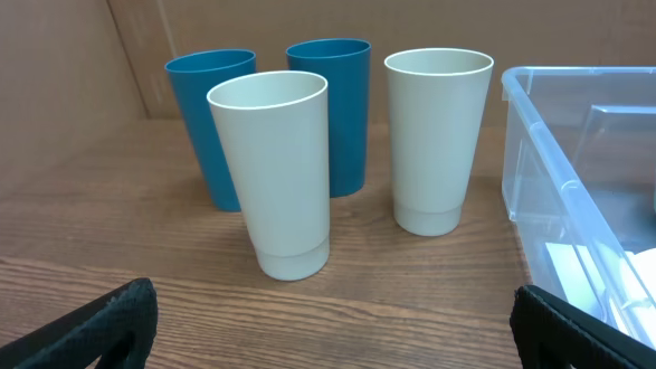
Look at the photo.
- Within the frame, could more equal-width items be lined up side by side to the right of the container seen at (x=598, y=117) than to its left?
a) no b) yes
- a) no
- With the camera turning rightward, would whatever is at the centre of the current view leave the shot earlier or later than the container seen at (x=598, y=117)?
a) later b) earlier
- b) earlier
